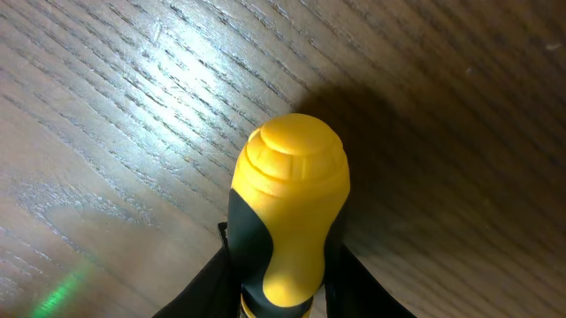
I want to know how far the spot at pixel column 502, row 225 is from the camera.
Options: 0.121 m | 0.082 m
0.082 m
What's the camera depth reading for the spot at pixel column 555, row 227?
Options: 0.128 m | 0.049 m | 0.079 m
0.079 m
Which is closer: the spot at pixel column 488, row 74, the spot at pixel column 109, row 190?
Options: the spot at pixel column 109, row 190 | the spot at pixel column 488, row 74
the spot at pixel column 488, row 74
